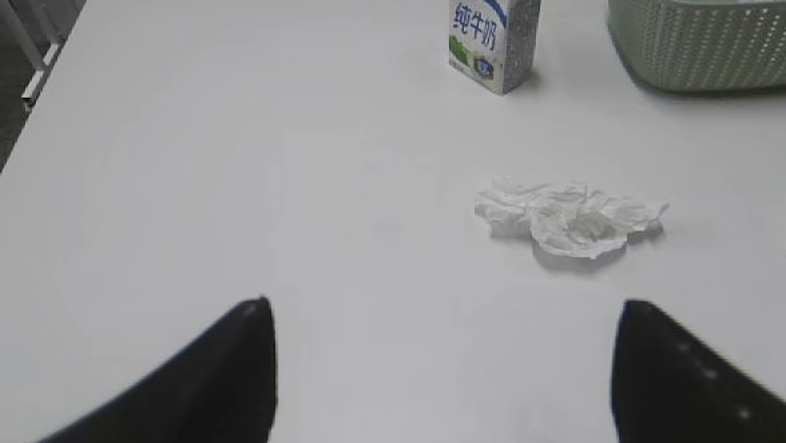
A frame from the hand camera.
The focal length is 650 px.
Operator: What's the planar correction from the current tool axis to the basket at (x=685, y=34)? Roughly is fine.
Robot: 18 centimetres right; 0 centimetres up.
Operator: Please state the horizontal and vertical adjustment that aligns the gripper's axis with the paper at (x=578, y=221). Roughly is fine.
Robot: 9 centimetres right; 10 centimetres down.
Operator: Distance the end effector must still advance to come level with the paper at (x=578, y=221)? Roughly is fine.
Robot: 29 centimetres.
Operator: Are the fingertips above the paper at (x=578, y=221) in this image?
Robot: No.
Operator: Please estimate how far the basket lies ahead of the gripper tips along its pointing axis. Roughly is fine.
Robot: 38 centimetres.
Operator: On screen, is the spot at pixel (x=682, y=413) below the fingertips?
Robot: Yes.
